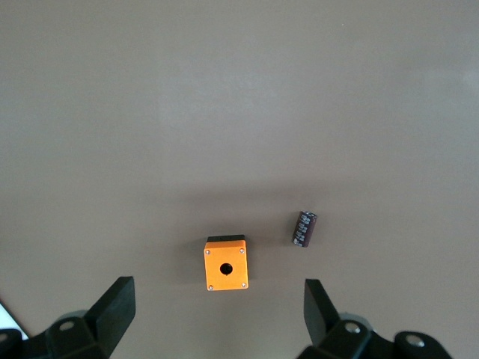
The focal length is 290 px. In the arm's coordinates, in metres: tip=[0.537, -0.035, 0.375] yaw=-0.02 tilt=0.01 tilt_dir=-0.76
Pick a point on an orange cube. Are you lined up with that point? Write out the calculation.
Orange cube: at (226, 263)
Going straight down, the gripper lands at: (232, 188)
Offset right in the picture ≈ -0.013 m
Offset up in the picture ≈ -0.123 m
Picture right, in the arm's axes = (cos(yaw), sin(yaw)) = (cos(-0.02), sin(-0.02)) = (1.000, -0.020)
Picture up, in the arm's axes = (-sin(yaw), cos(yaw)) = (0.020, 1.000)
Move = offset right · picture right + offset up · picture up = -0.013 · (1.000, -0.020) + (-0.123) · (0.020, 1.000) = (-0.015, -0.123) m
Goal = tip + move = (0.537, -0.035) + (-0.015, -0.123) = (0.522, -0.158) m
Length of the move = √((-0.015)² + (-0.123)²) = 0.124 m
Lined up (within 0.02 m)? 0.124 ≥ 0.02, so no
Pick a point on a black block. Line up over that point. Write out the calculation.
Black block: at (303, 228)
Going straight down, the gripper lands at: (232, 188)
Offset right in the picture ≈ 0.127 m
Offset up in the picture ≈ -0.071 m
Picture right, in the arm's axes = (cos(yaw), sin(yaw)) = (cos(-0.02), sin(-0.02)) = (1.000, -0.020)
Picture up, in the arm's axes = (-sin(yaw), cos(yaw)) = (0.020, 1.000)
Move = offset right · picture right + offset up · picture up = 0.127 · (1.000, -0.020) + (-0.071) · (0.020, 1.000) = (0.126, -0.074) m
Goal = tip + move = (0.537, -0.035) + (0.126, -0.074) = (0.663, -0.109) m
Length of the move = √(0.126² + (-0.074)²) = 0.146 m
Lined up before the move (within 0.02 m)? 0.146 ≥ 0.02, so no
